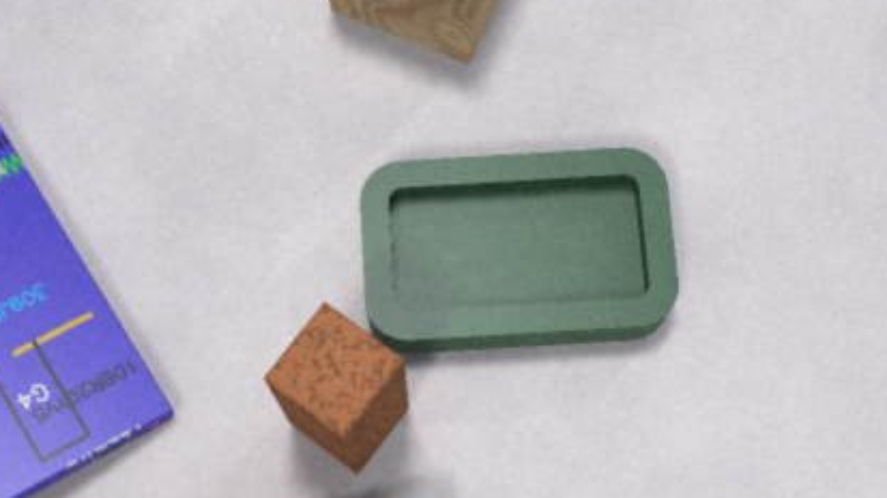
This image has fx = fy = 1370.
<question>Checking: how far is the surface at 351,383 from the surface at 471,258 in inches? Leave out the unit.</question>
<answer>3.0</answer>
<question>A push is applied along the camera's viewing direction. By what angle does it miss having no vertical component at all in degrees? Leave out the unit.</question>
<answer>72</answer>
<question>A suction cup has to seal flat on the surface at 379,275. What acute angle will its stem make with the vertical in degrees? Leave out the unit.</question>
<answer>0</answer>
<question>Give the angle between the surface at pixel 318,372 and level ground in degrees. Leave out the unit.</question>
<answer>0</answer>
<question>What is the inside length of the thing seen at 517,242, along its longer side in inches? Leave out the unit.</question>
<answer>2.7</answer>
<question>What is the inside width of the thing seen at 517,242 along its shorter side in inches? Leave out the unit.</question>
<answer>1.4</answer>
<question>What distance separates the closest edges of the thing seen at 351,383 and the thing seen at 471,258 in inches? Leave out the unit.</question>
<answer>0.4</answer>
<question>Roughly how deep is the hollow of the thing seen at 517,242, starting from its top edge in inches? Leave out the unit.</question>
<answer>0.3</answer>
